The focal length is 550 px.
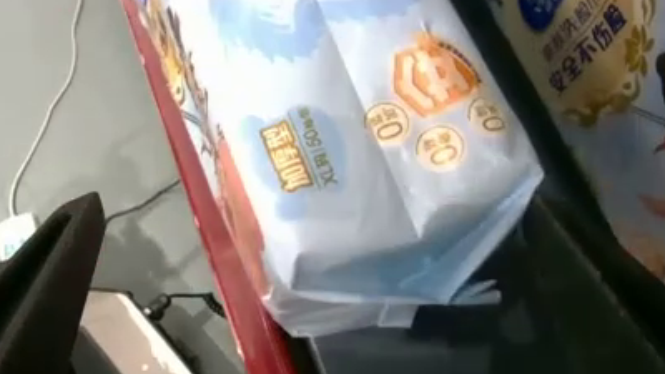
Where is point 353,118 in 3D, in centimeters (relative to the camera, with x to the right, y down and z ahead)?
(0.4, -1.6, 13.2)

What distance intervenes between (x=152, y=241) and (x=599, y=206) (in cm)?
103.0

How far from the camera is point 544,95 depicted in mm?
237

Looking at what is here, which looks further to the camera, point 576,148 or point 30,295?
point 576,148

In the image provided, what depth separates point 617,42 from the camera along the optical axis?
19.6 cm

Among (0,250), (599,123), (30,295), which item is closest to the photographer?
(30,295)

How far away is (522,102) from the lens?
0.25m

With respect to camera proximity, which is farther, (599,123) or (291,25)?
(599,123)

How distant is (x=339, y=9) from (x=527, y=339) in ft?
0.50

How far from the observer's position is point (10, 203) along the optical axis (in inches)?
45.85

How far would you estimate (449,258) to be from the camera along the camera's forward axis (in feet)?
0.44

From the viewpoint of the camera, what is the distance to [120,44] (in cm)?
129.8

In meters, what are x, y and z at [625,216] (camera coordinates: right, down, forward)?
(0.108, 0.012, 0.214)

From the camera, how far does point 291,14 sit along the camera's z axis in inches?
5.46

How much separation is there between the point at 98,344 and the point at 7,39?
88.3 cm

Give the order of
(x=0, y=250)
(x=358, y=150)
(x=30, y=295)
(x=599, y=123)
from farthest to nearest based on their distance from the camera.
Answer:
(x=0, y=250), (x=599, y=123), (x=358, y=150), (x=30, y=295)

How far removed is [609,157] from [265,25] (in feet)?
0.47

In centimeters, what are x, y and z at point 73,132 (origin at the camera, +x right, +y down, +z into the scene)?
(-60.4, -13.0, 122.0)

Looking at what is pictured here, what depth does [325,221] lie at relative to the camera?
12.3 cm

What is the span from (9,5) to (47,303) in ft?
5.12

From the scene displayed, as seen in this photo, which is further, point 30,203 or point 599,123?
point 30,203

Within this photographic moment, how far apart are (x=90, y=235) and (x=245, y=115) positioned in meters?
0.05

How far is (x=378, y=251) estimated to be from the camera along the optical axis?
124mm
